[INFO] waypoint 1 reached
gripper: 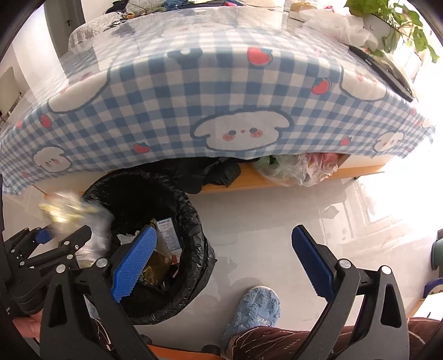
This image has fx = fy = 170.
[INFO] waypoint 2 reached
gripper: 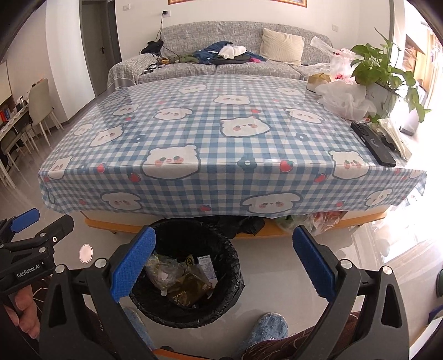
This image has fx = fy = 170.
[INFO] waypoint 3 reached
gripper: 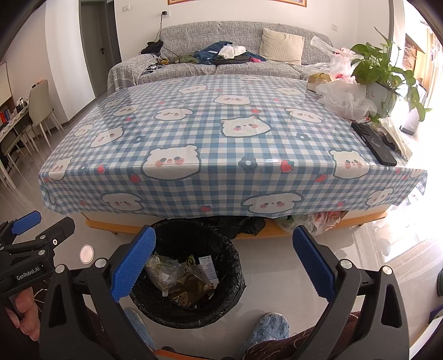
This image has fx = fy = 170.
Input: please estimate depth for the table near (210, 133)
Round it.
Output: Looks like 13in.
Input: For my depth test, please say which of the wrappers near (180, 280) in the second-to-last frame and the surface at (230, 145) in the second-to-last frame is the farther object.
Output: The more distant is the wrappers near (180, 280) in the second-to-last frame.
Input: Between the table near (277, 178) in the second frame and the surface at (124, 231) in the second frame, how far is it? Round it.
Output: approx 21in
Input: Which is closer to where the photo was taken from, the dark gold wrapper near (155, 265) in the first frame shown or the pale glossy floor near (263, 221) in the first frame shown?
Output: The dark gold wrapper is nearer the lens.
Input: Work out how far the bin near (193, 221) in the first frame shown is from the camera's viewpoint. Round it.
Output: About 10in.
